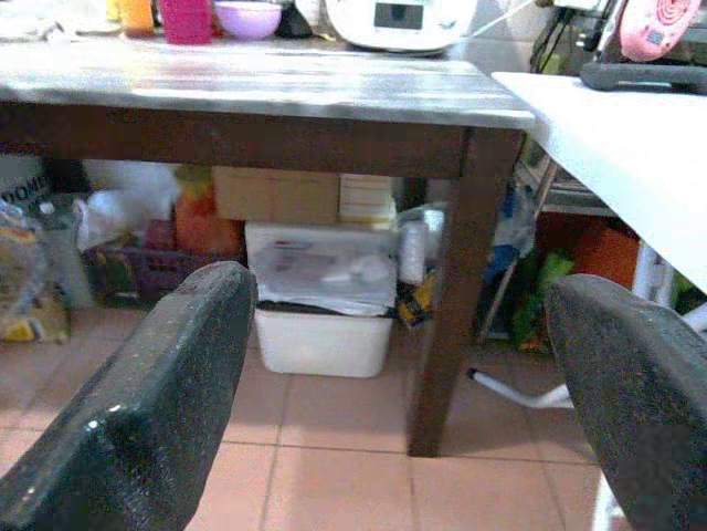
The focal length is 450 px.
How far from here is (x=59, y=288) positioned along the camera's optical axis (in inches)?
46.51

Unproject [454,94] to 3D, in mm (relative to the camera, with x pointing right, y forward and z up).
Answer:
(132, 587, 212)

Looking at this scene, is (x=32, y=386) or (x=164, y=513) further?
(x=32, y=386)

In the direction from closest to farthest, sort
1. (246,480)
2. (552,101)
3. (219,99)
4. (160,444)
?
(160,444) < (219,99) < (552,101) < (246,480)

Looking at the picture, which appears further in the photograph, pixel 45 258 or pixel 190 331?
pixel 45 258

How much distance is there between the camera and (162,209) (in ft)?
4.455

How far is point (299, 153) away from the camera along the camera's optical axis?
0.578 metres

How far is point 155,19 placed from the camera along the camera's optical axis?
0.919 metres

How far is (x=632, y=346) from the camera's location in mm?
73

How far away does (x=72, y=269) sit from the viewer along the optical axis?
1183 millimetres

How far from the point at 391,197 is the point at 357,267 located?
23.8cm

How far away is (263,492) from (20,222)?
78.4 cm

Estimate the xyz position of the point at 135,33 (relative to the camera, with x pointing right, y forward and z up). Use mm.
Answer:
(-429, 884, 438)

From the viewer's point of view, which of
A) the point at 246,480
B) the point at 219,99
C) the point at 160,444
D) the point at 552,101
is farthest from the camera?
the point at 246,480

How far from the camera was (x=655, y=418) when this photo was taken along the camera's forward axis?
67mm

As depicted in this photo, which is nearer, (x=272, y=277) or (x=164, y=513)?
(x=164, y=513)

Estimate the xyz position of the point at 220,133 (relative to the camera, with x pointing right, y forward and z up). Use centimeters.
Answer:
(-16.7, 56.4, 15.5)

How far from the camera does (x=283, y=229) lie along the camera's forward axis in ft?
3.680

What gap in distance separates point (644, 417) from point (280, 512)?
2.968 ft

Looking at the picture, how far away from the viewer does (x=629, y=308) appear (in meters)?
0.079

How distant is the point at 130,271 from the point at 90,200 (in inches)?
8.33

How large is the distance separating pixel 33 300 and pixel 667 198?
1294 millimetres
